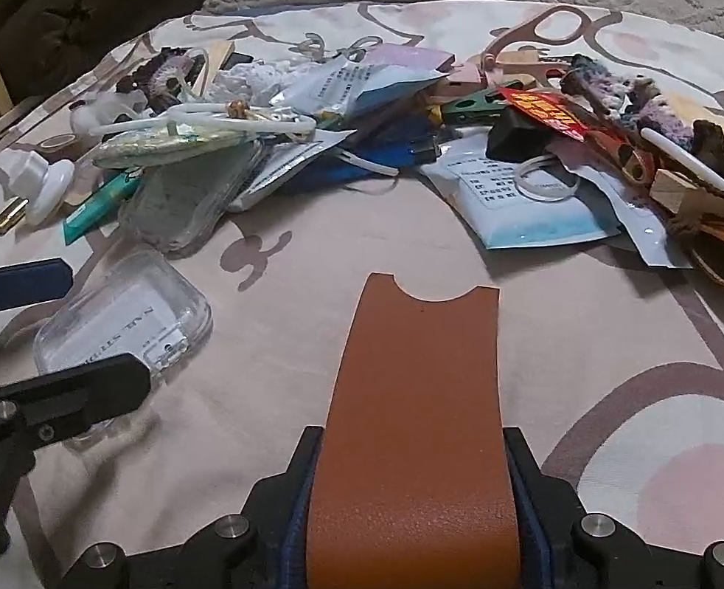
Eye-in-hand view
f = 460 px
Between the brown leather sleeve near (416,407) and the point at (296,175), how much farther out is the latter? No need to be exact. -> roughly 11 centimeters
Tell me how much more distant the point at (597,89) is than the point at (91,549). No need to be exact. -> roughly 14 centimeters
If I'm looking through this camera, how far away is the point at (61,206)? No need to be exact. -> roughly 25 centimeters
How far away from the viewer does the point at (181,522) sit? No need to be exact. -> roughly 11 centimeters
Identify whichever of the point at (625,97) and the point at (329,17) lies farther from the camera. -> the point at (329,17)
